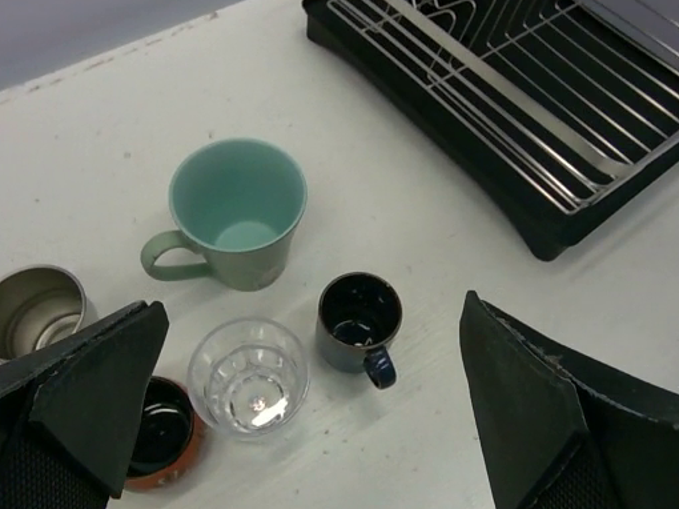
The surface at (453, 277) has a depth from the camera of 49.7 cm.
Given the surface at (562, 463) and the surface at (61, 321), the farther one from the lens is the surface at (61, 321).
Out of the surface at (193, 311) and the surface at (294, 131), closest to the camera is the surface at (193, 311).
